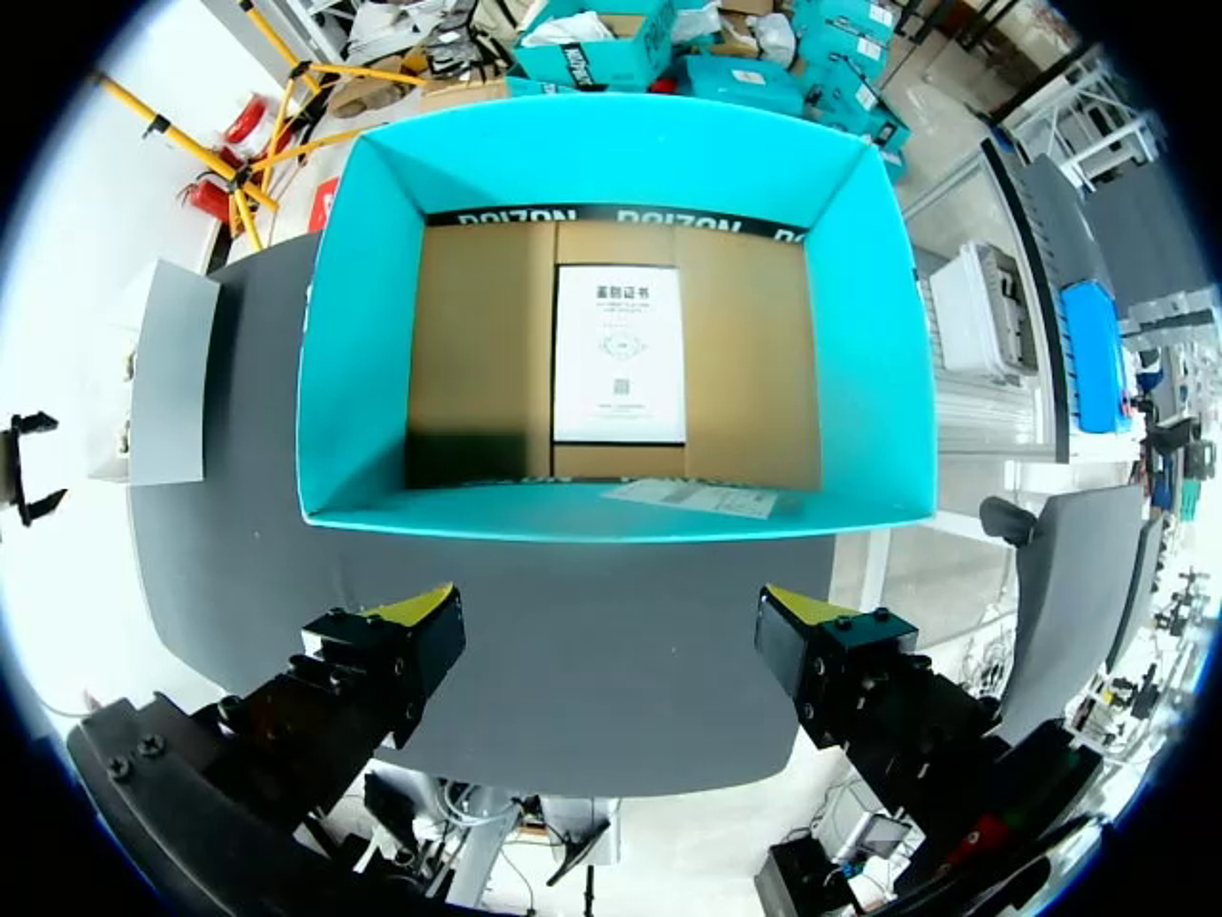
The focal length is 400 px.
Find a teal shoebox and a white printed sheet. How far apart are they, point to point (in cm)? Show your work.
Teal shoebox: pixel (352, 325), depth ~ 23.8 cm
White printed sheet: pixel (619, 352), depth ~ 34.7 cm
Gap across the image ~ 19.5 cm
Depth gap = 34.7 - 23.8 = 10.9 cm
Straight-line distance = sqrt(gap across the image**2 + depth gap**2) = sqrt(19.5**2 + 10.9**2) = 22.3 cm
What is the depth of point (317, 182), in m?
1.087
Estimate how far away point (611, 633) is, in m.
0.352
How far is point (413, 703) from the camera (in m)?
0.073
